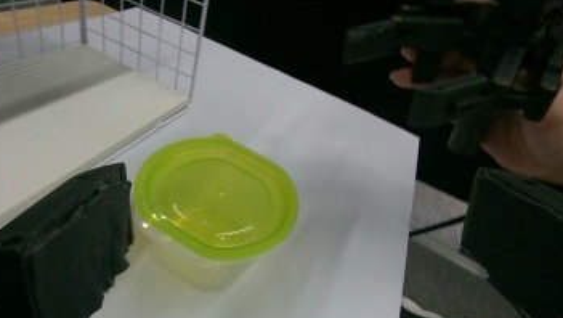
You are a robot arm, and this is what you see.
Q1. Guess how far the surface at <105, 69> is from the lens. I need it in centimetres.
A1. 38 centimetres.

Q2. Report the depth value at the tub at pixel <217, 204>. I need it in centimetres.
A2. 22 centimetres.

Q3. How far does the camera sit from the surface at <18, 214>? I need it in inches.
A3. 9 inches.

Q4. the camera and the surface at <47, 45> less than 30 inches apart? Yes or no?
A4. Yes.

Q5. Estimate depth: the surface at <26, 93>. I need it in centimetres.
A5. 31 centimetres.

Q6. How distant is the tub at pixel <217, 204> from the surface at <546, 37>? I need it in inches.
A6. 9 inches.

